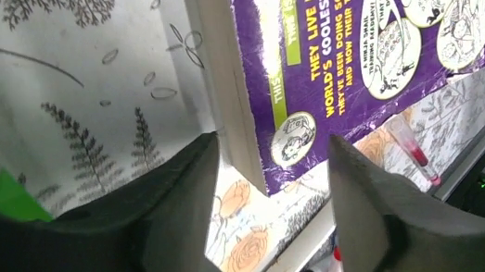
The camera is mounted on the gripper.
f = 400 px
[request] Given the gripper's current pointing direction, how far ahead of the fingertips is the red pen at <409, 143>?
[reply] 7.4 centimeters or so.
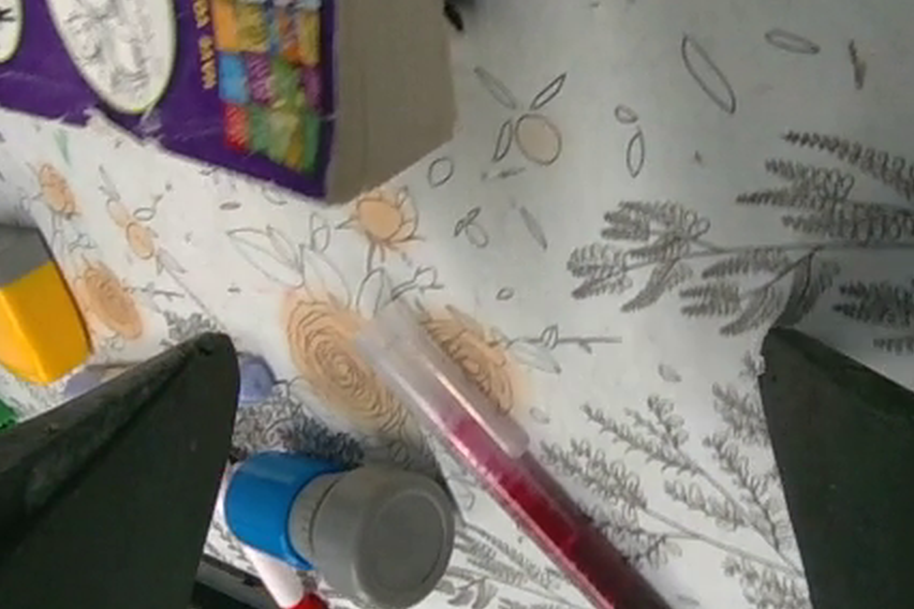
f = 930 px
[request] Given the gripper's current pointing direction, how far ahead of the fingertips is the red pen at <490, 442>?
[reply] 1.3 centimeters or so.
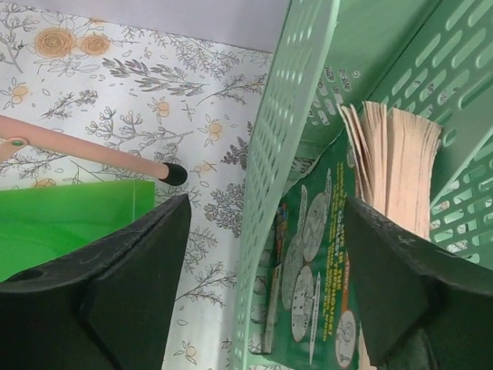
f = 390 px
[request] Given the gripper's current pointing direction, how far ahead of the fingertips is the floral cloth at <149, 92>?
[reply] 22.7 centimeters or so.
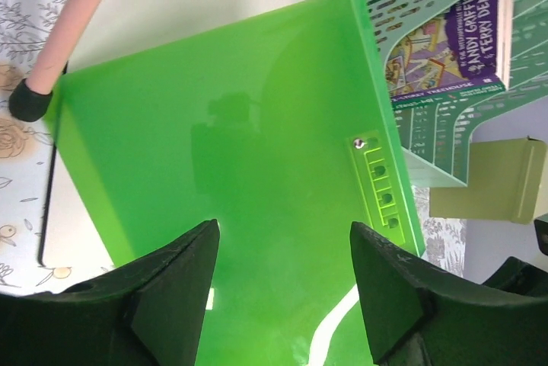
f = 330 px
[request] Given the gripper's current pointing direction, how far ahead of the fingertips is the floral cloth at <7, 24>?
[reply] 13.7 centimeters or so.
